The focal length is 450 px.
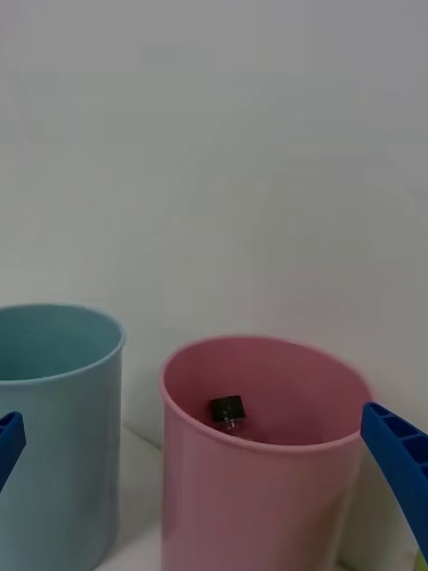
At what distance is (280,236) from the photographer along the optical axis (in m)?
0.414

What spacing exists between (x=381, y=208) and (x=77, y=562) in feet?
1.322

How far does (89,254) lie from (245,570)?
413 mm

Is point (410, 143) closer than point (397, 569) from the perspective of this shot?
Yes

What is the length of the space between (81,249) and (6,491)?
0.330 meters

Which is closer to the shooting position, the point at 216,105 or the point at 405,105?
the point at 405,105

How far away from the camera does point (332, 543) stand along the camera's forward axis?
33.0 centimetres

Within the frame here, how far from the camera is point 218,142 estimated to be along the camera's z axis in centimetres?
43.0

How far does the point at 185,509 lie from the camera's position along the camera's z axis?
31.8 centimetres

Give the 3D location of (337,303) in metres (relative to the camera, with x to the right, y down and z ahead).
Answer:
(0.107, 0.015, 0.395)

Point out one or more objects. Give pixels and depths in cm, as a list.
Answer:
- pink bin [253, 541]: 29.9 cm
- PET bottle [225, 409]: 42.3 cm

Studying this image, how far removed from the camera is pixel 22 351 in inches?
17.62

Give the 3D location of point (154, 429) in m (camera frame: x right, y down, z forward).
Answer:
(-0.079, 0.193, 0.592)

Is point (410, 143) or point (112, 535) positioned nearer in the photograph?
point (410, 143)

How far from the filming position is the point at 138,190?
1.662ft

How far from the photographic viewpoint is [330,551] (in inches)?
13.14

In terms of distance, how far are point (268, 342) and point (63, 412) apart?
191mm

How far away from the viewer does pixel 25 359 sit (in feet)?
1.477
